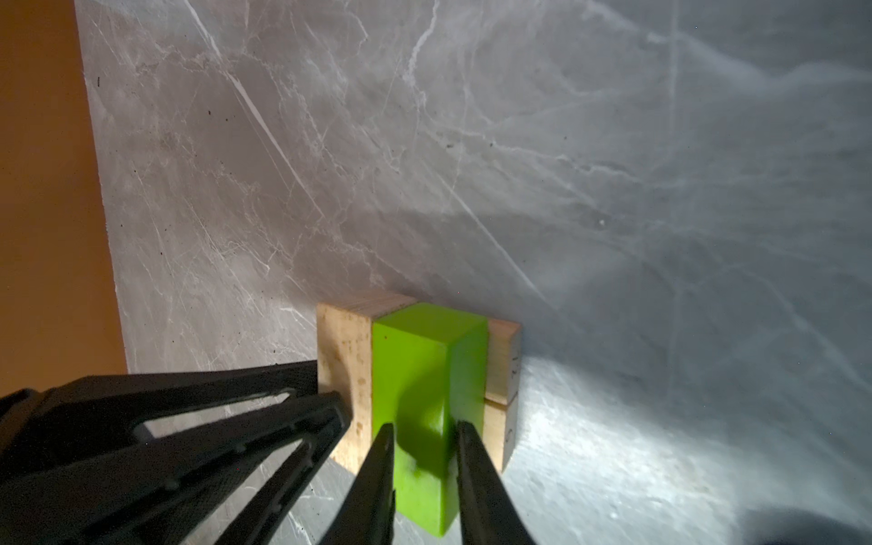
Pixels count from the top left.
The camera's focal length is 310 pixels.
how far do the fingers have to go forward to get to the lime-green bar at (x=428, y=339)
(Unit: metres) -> Approx. 0.009 m
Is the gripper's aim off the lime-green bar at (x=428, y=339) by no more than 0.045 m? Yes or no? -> Yes
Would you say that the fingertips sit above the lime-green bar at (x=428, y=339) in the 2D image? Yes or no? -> No
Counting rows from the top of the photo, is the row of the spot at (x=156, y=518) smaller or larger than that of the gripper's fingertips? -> Larger
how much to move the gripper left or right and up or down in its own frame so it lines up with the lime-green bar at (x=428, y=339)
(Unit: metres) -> 0.002 m right / 0.029 m up
